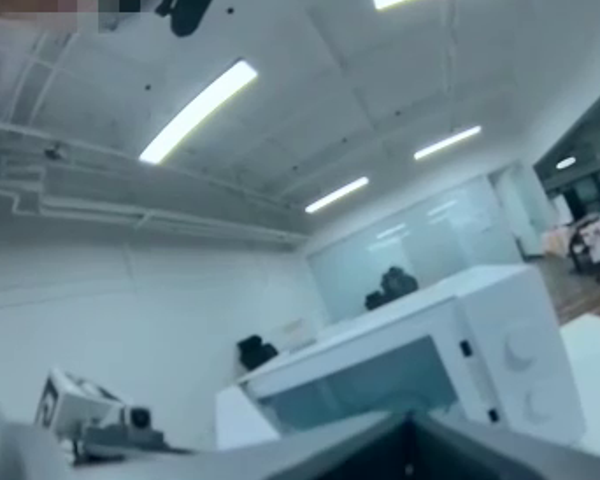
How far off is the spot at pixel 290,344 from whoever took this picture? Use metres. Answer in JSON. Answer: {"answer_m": 0.410}
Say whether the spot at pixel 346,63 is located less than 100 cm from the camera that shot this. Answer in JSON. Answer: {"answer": false}
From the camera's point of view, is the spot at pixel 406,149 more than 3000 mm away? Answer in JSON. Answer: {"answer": true}
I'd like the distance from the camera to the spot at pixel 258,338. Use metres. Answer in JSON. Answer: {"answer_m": 3.345}
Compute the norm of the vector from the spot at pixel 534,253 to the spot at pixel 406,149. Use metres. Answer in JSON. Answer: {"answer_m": 3.430}
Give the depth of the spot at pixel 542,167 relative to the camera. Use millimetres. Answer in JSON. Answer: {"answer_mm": 3759}
